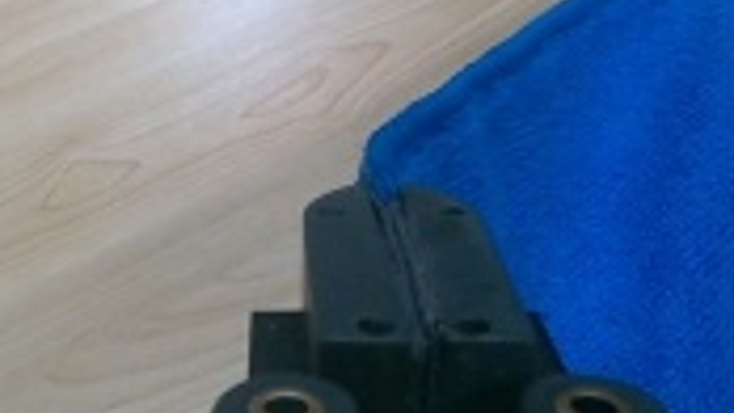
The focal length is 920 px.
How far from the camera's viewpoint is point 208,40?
31.3 cm

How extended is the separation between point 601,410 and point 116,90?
0.805 ft

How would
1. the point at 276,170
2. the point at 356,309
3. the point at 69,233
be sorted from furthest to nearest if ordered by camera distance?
the point at 276,170, the point at 69,233, the point at 356,309

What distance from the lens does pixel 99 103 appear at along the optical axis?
0.288 m

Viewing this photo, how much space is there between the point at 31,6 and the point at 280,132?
0.105m

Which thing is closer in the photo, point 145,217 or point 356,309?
point 356,309

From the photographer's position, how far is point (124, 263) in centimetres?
25.1

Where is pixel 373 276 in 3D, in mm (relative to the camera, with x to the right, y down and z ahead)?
(0, 7, 92)

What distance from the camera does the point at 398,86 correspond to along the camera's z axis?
30.8 cm

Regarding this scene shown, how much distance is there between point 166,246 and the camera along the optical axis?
0.841ft

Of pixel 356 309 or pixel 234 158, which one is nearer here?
pixel 356 309

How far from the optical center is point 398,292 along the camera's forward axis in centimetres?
9.0

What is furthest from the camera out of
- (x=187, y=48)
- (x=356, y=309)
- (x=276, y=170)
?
(x=187, y=48)

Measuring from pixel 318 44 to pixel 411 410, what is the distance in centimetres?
24.6

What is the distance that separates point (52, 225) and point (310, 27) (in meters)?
0.118

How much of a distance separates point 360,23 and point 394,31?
0.012 metres

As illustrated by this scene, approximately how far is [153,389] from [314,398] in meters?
0.165

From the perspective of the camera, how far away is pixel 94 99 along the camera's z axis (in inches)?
11.37

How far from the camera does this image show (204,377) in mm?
232

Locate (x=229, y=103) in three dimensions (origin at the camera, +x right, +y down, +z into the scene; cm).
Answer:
(-4.5, -3.4, 29.4)

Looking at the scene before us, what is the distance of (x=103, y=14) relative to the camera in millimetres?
315

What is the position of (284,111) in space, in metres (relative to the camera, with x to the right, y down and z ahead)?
(-0.027, -0.031, 0.294)
